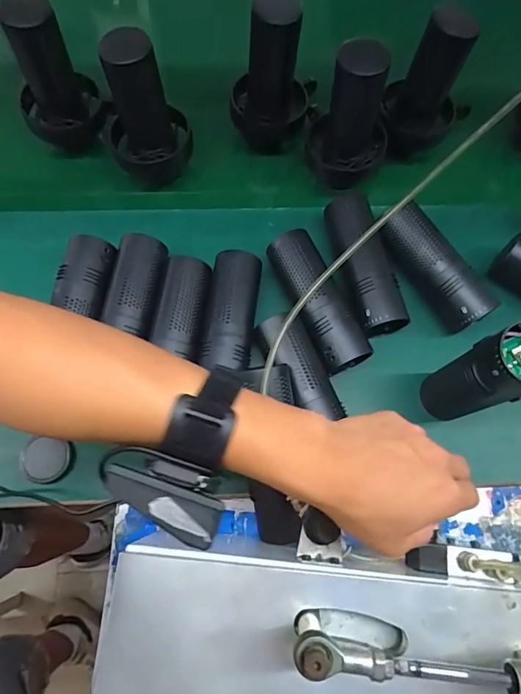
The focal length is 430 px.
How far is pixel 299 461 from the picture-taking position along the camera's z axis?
24.2 cm

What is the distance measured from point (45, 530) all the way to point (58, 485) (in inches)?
19.30

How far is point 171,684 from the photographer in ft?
0.882

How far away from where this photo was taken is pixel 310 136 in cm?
56.1

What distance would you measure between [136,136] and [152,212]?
0.114 metres

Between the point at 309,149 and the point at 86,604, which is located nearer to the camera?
the point at 309,149

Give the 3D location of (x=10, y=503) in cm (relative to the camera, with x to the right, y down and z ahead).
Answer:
(-25.4, 15.9, 43.5)

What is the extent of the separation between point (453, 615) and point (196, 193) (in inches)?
20.92

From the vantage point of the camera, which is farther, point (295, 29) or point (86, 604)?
point (86, 604)

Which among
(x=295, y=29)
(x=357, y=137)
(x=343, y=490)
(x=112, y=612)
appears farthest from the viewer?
(x=357, y=137)

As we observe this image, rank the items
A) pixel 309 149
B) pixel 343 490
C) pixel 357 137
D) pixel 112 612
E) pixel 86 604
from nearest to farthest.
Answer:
pixel 343 490 < pixel 112 612 < pixel 357 137 < pixel 309 149 < pixel 86 604

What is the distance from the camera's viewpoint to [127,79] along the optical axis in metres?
0.465

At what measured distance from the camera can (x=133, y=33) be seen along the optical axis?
0.452 m

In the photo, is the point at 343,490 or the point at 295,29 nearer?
the point at 343,490

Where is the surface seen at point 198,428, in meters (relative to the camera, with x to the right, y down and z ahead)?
(-0.033, 0.044, 0.231)

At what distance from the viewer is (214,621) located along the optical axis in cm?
27.9

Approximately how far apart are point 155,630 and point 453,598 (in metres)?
0.200

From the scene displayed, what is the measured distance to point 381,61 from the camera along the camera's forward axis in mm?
428

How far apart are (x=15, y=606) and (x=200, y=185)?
1.073 meters

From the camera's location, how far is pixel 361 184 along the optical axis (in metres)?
0.543

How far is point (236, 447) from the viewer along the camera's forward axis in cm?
23.5

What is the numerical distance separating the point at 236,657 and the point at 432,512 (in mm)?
156

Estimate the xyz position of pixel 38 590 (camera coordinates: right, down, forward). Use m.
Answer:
(-0.542, 0.596, 1.048)
